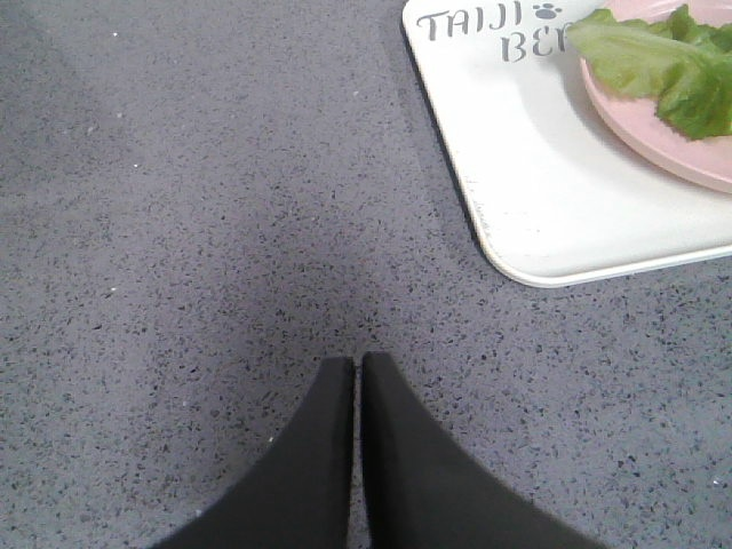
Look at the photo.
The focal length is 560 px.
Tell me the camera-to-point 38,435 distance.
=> 10.9 in
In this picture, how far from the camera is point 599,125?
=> 14.0 in
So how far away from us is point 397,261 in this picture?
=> 12.4 in
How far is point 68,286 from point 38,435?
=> 3.3 in
